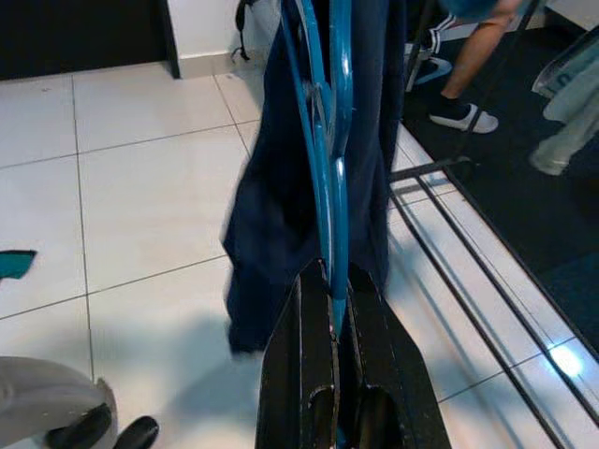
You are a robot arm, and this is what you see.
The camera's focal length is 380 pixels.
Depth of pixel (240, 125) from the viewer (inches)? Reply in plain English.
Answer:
In this image, the depth of pixel (240, 125) is roughly 50.0 inches.
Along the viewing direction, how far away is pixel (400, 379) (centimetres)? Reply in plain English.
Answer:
From the lens, pixel (400, 379) is about 6.6 centimetres away.
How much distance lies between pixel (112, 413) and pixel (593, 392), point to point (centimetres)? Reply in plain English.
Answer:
The actual distance between pixel (112, 413) and pixel (593, 392) is close to 96.6 centimetres.
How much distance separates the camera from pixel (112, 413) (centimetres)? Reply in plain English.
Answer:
Pixel (112, 413) has a depth from the camera of 57.1 centimetres.
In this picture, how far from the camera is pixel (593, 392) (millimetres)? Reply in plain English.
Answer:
Looking through the camera, pixel (593, 392) is about 827 millimetres away.
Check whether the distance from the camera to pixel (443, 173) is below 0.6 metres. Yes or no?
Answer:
No.
